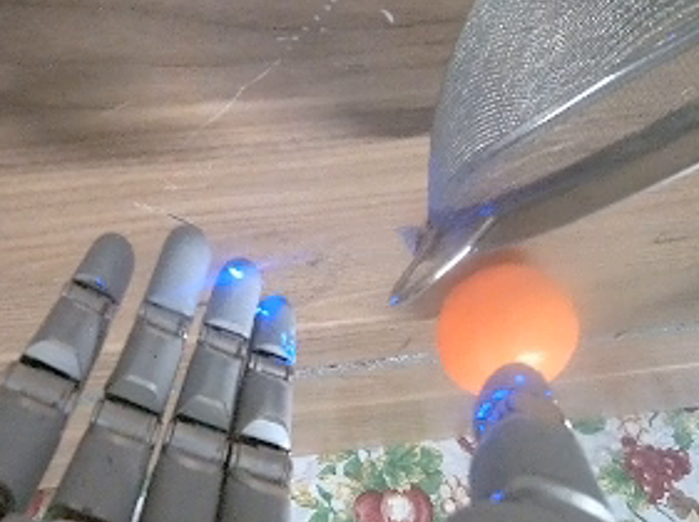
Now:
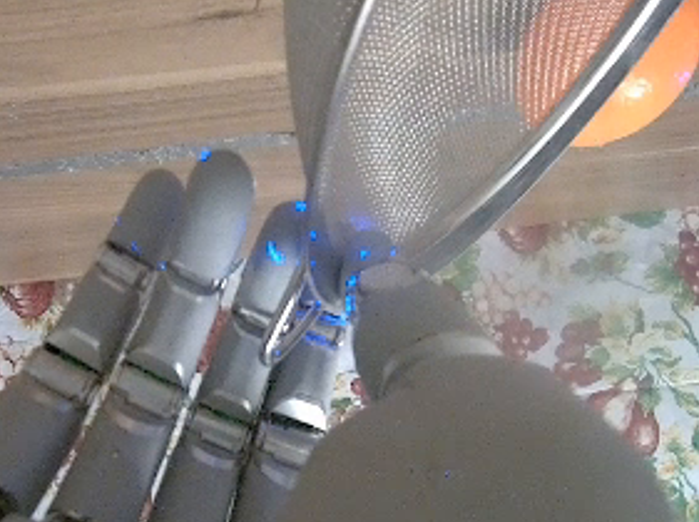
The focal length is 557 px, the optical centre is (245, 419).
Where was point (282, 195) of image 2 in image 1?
hidden
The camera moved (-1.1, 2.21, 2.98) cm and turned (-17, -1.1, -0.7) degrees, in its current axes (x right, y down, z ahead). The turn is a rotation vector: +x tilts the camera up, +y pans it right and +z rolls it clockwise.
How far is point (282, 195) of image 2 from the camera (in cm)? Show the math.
Match in image 1: hidden, so can't triangulate
Estimated depth ≈ 47.9 cm
